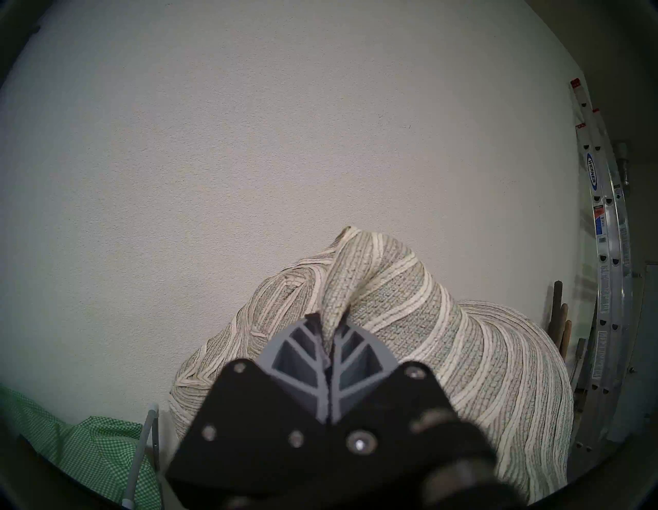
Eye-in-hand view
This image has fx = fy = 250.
Query: Which is the more faraway one, point (296, 181) or point (190, 251)?
Result: Point (296, 181), I'd say.
Query: Depth of point (115, 191) from the viewer, in centimetres?
Result: It's 41.8 centimetres away.
Query: In this photo, does point (526, 286) lie less than 200 centimetres from the point the shot was taken from? Yes or no?
Result: Yes
